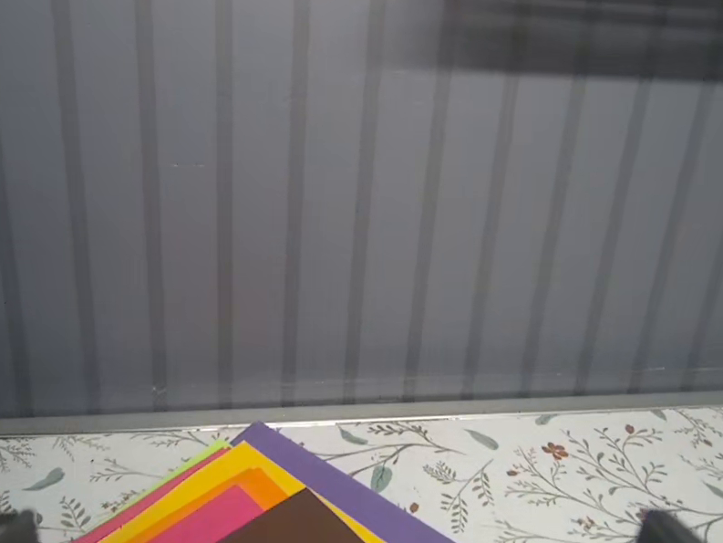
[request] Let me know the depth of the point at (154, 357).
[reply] Close to 53.1 centimeters.
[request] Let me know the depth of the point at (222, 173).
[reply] Close to 47.3 centimeters.
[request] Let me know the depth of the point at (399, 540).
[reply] Close to 43.9 centimeters.
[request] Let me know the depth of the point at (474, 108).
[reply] Close to 48.8 centimeters.
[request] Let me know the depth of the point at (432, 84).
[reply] Close to 47.4 centimeters.
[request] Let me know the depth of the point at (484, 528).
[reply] Close to 45.4 centimeters.
